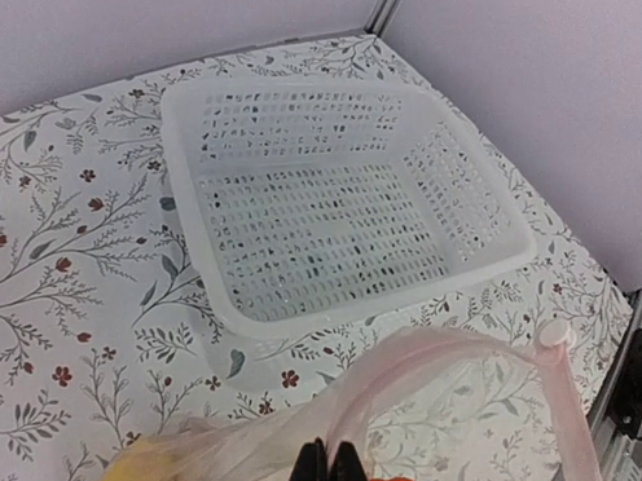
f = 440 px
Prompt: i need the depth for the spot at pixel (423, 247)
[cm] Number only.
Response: 51.8

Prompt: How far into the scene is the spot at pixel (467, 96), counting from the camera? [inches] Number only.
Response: 30.4

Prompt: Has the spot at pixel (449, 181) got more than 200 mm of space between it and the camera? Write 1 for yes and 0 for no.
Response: 1

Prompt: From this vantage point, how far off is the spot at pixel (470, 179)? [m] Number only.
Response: 0.492

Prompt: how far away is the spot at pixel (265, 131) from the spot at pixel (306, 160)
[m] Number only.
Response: 0.078

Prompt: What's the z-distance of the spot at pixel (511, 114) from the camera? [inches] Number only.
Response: 28.5

